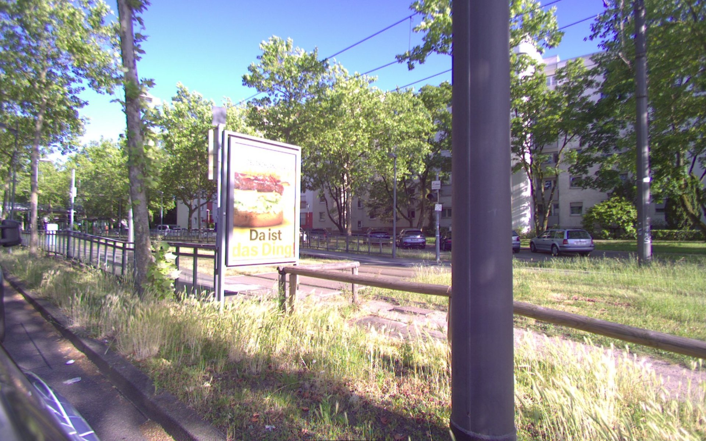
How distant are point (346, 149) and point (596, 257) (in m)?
16.5

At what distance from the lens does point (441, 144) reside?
34090 millimetres

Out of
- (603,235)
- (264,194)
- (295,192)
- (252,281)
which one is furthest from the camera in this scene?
(603,235)

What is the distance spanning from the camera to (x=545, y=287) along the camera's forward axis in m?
7.35

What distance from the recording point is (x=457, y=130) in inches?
81.3

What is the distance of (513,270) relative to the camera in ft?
35.9

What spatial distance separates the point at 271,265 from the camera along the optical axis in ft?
19.3

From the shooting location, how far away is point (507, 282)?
29.5ft

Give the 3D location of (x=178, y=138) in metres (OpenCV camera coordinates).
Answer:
(-13.80, -6.39, 29.95)

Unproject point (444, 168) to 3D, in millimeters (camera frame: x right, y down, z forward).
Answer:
(10274, -5230, 38832)

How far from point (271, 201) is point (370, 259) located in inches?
417

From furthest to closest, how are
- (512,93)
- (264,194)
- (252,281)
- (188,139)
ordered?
(188,139), (252,281), (264,194), (512,93)

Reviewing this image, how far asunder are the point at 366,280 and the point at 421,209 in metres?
35.4

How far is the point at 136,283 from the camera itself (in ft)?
25.1

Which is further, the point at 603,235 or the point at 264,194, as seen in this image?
the point at 603,235

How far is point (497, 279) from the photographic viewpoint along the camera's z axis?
31.6 feet

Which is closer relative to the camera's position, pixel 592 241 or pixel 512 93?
pixel 512 93

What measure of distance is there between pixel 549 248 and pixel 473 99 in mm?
21554

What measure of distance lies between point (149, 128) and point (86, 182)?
171ft

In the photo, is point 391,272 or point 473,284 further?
point 391,272

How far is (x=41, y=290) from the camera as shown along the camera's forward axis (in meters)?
7.09

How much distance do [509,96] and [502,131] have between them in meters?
0.20

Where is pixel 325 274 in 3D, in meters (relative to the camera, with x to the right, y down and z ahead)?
(-0.66, 1.61, 10.91)
